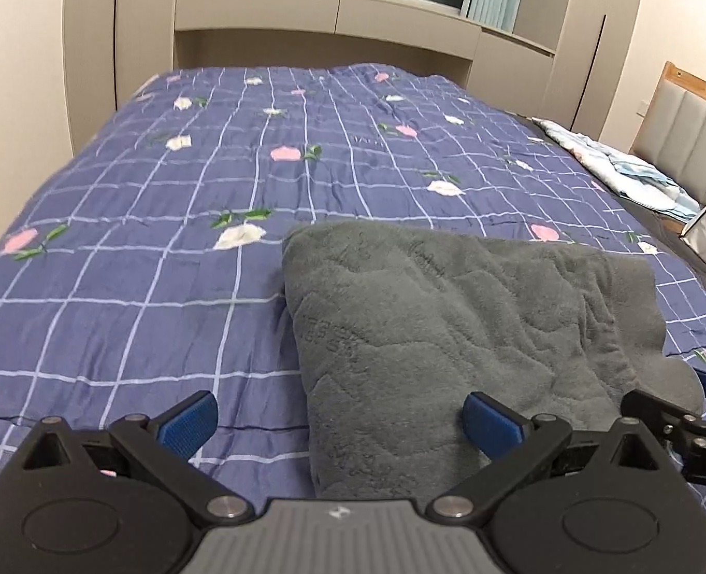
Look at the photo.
Where in the image can you see the blue checked bedspread?
=> column 130, row 254
